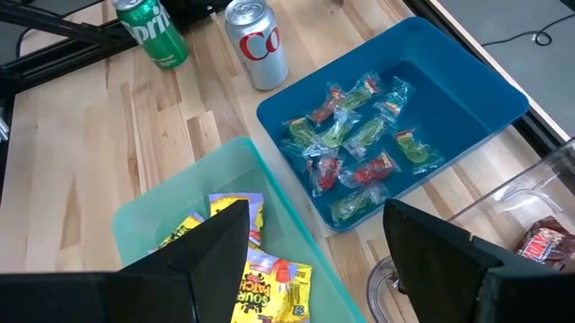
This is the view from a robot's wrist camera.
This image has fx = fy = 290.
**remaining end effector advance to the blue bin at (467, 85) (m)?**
0.280 m

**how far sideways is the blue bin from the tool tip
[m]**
0.209 m right

